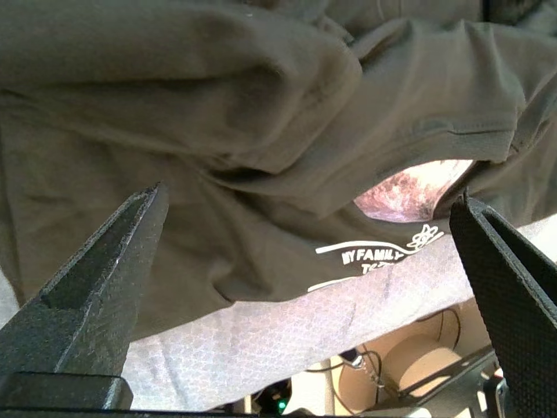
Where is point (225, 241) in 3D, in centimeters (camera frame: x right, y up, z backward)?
(-2.7, -1.6, -19.1)

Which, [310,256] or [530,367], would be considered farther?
[310,256]

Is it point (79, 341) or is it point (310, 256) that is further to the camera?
point (310, 256)

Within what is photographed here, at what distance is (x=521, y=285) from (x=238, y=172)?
120mm

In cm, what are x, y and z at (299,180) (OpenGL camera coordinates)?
(1.0, 1.3, -17.5)

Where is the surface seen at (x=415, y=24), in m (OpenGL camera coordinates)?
(0.072, 0.097, -0.198)

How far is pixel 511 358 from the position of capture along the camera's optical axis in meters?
0.086

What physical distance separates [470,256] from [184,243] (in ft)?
0.411

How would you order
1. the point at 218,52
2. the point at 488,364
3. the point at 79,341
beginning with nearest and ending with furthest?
1. the point at 79,341
2. the point at 218,52
3. the point at 488,364

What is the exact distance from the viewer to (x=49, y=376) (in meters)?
0.061

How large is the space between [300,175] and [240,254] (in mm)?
53

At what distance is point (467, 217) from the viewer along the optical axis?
0.350 ft

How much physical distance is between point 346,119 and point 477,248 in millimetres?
93

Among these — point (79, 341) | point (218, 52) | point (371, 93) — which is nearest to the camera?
point (79, 341)

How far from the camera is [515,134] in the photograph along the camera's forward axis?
271 millimetres

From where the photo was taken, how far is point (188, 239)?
7.17 inches

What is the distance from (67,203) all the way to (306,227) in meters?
0.116

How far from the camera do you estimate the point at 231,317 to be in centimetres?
23.0

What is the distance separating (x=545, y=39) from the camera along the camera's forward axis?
9.02 inches

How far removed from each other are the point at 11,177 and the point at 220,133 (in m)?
0.080

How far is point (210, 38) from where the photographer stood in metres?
0.097

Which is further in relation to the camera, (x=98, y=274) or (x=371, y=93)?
(x=371, y=93)

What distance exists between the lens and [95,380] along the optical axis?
0.061 metres
